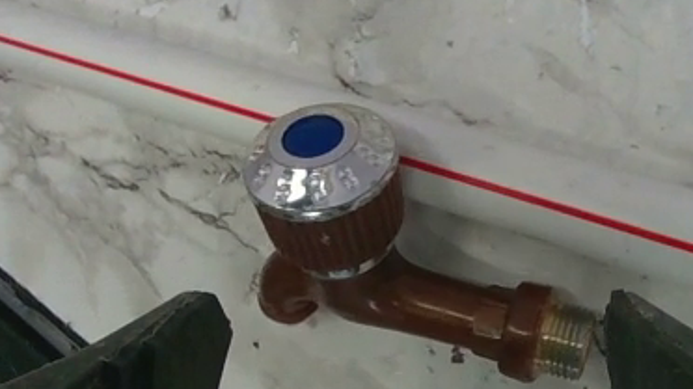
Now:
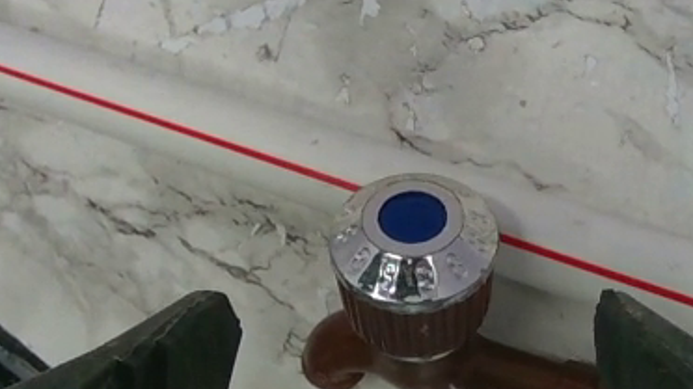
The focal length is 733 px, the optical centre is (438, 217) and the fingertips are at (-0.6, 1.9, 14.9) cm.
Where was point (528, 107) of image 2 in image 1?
[454, 47]
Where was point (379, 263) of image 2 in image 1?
[278, 177]
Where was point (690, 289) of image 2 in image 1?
[588, 205]
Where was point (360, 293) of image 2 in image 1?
[264, 205]
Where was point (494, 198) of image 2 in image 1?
[416, 130]
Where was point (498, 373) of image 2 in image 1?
[421, 294]
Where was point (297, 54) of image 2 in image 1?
[252, 12]
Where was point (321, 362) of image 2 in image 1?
[273, 294]
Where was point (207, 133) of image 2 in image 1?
[170, 85]
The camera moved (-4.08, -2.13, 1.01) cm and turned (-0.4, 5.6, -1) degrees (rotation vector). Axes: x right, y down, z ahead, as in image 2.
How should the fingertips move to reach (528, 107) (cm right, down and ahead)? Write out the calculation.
Match in image 1: (454, 47)
Lens distortion: small
Without the rotation = (454, 47) rotated by (0.4, -5.6, 1) degrees = (385, 41)
Shift in x = 385 - 528 = -143 px
Pixels from centre = 385 - 438 = -53 px
Depth = (focal length × move right - pixels from centre × move ahead) / shift = (733 × (-4.08) - (-53) × 1.01) / (-143) = (-2990.64 - (-53.53)) / (-143) = -2937.11 / (-143) = 20.5 cm
Right of the camera = (x - centre x) × depth / focal length = (528 - 438) × 20.5 / 733 = 2.5 cm
Down from the camera = (y - centre y) × depth / focal length = (107 - 217) × 20.5 / 733 = -3.1 cm
From the fingertips = (right, down, depth) - fingertips = (2.5, -3.1, 20.5) - (-0.6, 1.9, 14.9) = (3.1, -5.0, 5.6) cm
Would the fingertips close on that exact spot? no
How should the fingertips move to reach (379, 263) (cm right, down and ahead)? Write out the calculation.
Match in image 1: (278, 177)
Lens distortion: small
Without the rotation = (278, 177) rotated by (0.4, -5.6, 1) degrees = (202, 167)
Shift in x = 202 - 379 = -177 px
Pixels from centre = 202 - 438 = -236 px
Depth = (focal length × move right - pixels from centre × move ahead) / shift = (733 × (-4.08) - (-236) × 1.01) / (-177) = (-2990.64 - (-238.36)) / (-177) = -2752.28 / (-177) = 15.5 cm
Right of the camera = (x - centre x) × depth / focal length = (379 - 438) × 15.5 / 733 = -1.2 cm
Down from the camera = (y - centre y) × depth / focal length = (263 - 217) × 15.5 / 733 = 1.0 cm
From the fingertips = (right, down, depth) - fingertips = (-1.2, 1.0, 15.5) - (-0.6, 1.9, 14.9) = (-0.6, -0.9, 0.6) cm
Would the fingertips close on that exact spot? maybe
